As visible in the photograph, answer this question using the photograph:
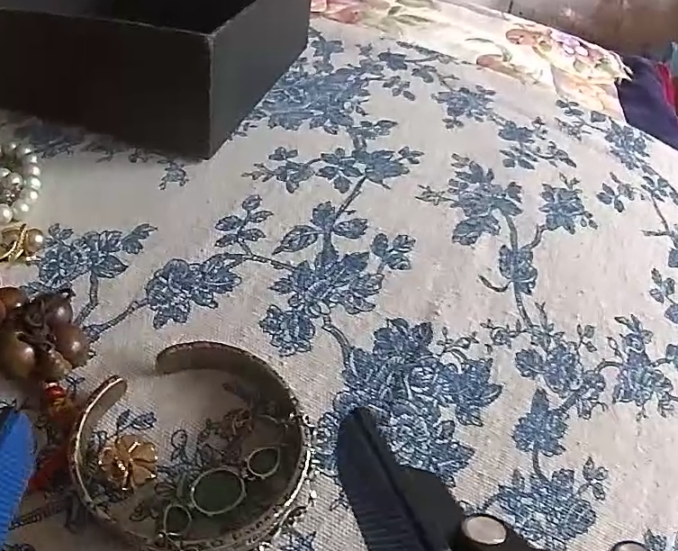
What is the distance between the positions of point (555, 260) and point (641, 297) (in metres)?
0.045

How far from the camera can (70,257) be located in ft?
0.571

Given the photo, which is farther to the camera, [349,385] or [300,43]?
[300,43]

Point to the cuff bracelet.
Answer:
[206, 465]

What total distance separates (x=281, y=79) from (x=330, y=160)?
7.3 cm

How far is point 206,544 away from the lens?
11.7 centimetres

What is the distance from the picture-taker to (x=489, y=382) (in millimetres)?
172

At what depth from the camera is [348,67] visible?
29.9cm

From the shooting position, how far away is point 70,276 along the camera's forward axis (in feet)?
0.553

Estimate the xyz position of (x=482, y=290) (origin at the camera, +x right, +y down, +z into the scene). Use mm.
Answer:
(53, 5, 198)

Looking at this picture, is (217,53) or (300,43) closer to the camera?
(217,53)

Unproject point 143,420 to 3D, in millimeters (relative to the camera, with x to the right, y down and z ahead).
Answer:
(-52, 40, 141)

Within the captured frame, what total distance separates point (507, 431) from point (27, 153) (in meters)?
0.209

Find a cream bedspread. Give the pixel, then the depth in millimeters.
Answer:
[503,302], 196 millimeters

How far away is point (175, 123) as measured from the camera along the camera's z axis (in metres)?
0.208

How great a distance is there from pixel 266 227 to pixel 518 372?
10.2cm

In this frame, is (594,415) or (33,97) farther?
(33,97)

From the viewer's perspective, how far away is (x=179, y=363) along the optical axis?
0.154 m

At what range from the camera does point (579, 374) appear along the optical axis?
0.181 metres
